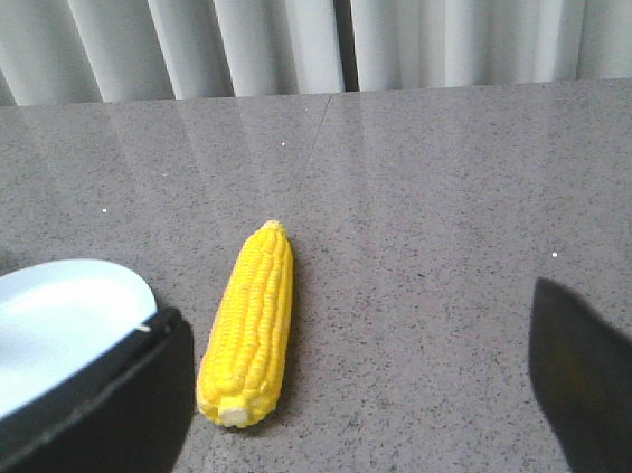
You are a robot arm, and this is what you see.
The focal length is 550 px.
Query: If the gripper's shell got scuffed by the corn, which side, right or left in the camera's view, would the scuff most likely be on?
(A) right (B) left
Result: (B) left
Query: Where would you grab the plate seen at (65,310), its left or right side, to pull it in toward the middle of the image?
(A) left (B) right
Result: (B) right
